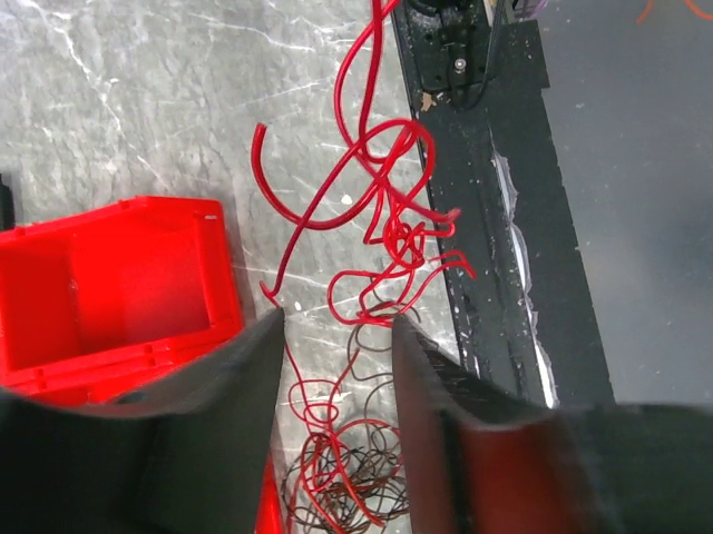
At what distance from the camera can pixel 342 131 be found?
1.312ft

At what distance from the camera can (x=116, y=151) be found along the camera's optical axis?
422 millimetres

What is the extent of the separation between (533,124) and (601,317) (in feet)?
0.59

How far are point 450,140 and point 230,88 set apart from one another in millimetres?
216

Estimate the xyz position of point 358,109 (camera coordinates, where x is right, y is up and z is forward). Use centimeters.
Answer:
(0.3, 15.0, 40.6)

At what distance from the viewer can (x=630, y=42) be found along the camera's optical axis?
15.21 inches

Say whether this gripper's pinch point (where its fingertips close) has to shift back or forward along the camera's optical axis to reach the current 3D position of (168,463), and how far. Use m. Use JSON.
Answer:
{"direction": "back", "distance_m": 0.093}

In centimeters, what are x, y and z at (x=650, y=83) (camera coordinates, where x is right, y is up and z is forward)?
(26.2, 16.5, 38.2)

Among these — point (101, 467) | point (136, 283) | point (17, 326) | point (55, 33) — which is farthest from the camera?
point (55, 33)

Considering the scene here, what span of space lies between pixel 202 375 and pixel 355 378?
309 millimetres

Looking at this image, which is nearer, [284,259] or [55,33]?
[284,259]

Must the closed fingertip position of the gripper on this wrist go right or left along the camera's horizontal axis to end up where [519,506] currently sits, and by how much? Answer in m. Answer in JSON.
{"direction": "right", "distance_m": 0.020}

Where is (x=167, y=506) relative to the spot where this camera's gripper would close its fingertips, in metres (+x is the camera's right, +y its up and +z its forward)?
(-0.020, -0.015, -0.089)

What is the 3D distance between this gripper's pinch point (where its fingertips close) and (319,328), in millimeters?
248

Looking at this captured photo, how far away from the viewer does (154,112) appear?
0.42 meters

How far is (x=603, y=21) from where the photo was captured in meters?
0.39

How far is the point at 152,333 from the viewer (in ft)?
1.32

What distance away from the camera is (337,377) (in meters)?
0.39

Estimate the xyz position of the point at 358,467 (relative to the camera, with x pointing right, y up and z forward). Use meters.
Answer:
(0.003, -0.174, 0.381)

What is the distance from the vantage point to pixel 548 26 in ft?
1.29

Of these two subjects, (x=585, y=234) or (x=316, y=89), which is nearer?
(x=585, y=234)

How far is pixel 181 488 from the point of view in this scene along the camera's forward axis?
0.06m

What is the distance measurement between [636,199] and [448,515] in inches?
15.80

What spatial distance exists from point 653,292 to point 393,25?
0.34 m

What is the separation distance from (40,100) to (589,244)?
21.39 inches

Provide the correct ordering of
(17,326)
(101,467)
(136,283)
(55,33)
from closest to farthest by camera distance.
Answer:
1. (101,467)
2. (17,326)
3. (136,283)
4. (55,33)

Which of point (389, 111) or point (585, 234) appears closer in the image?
point (585, 234)
